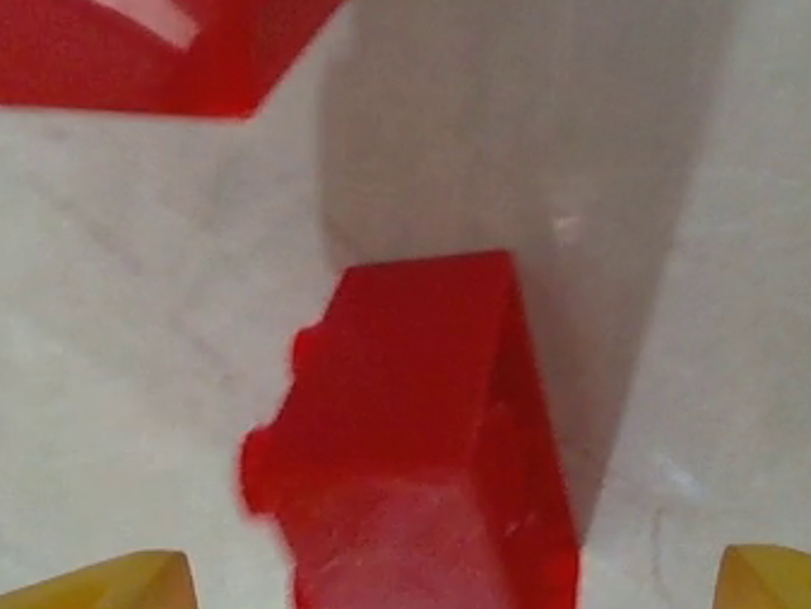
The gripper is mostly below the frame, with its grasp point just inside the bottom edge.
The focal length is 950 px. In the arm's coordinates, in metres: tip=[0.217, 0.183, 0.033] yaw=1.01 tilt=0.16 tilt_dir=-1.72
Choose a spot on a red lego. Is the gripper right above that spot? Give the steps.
Red lego: pixel (407, 480)
Going straight down, the gripper lands at: (451, 598)
Error right in the picture: about -0.003 m
Error up in the picture: about 0.022 m
Picture right, in the arm's axes = (cos(yaw), sin(yaw)) = (cos(1.01), sin(1.01)) = (0.532, 0.847)
Picture up, in the arm's axes = (-sin(yaw), cos(yaw)) = (-0.847, 0.532)
Move = error right * picture right + error up * picture up = -0.003 * (0.532, 0.847) + 0.022 * (-0.847, 0.532) = (-0.020, 0.009) m
Goal = tip + move = (0.217, 0.183) + (-0.020, 0.009) = (0.197, 0.192) m
Length of the move = sqrt((-0.020)^2 + 0.009^2) = 0.022 m
Lined up (within 0.02 m)? 0.022 >= 0.02, so no
